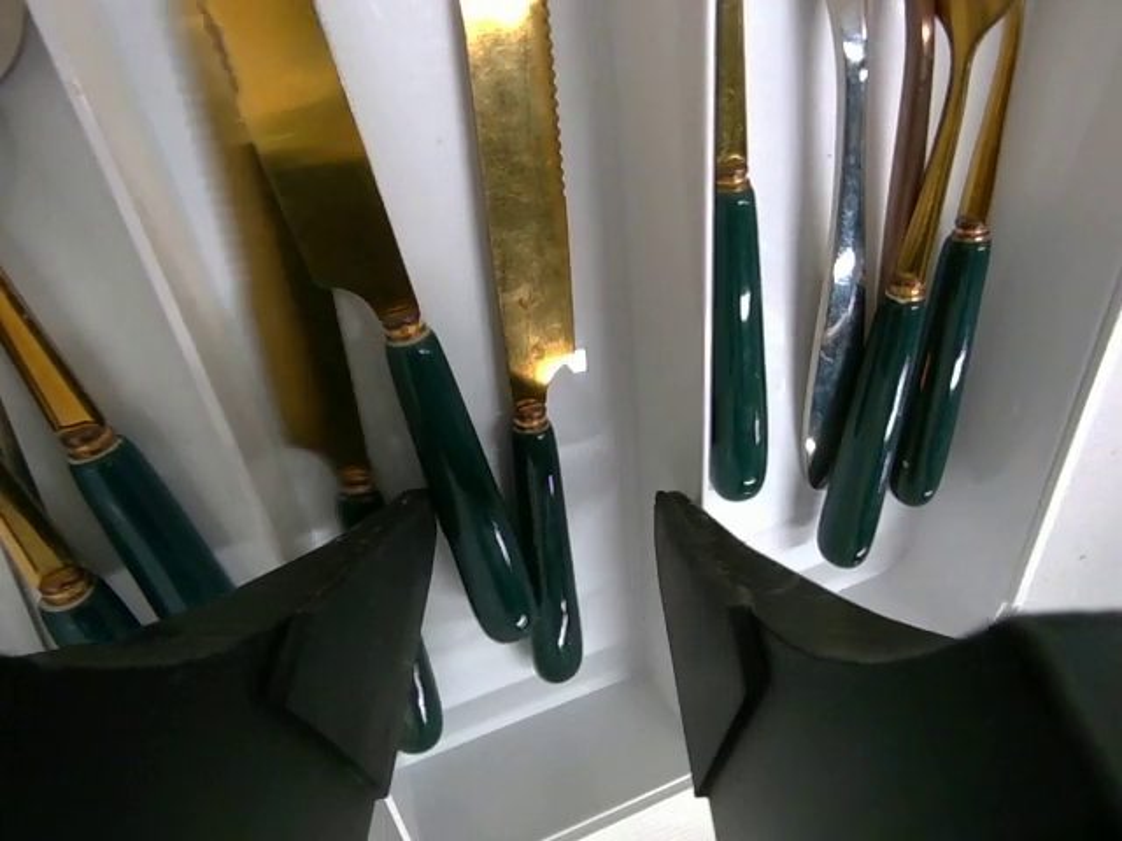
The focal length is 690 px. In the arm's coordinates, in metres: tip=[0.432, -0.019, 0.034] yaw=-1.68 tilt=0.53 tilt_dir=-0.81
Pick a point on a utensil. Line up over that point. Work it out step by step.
Utensil: pixel (965, 261)
Where the gripper would land: (534, 496)
Offset right in the image ≈ 0.108 m
Offset up in the image ≈ 0.043 m
Image right, in the arm's axes = (cos(yaw), sin(yaw)) = (cos(-1.68), sin(-1.68)) = (-0.109, -0.994)
Image up, in the arm's axes = (-sin(yaw), cos(yaw)) = (0.994, -0.109)
Move = offset right × image right + offset up × image up = 0.108 × (-0.109, -0.994) + 0.043 × (0.994, -0.109) = (0.031, -0.112) m
Goal = tip + move = (0.432, -0.019) + (0.031, -0.112) = (0.463, -0.131) m
Distance to move = √(0.031² + (-0.112)²) = 0.116 m
Lined up before the move (within 0.02 m)? 0.116 ≥ 0.02, so no
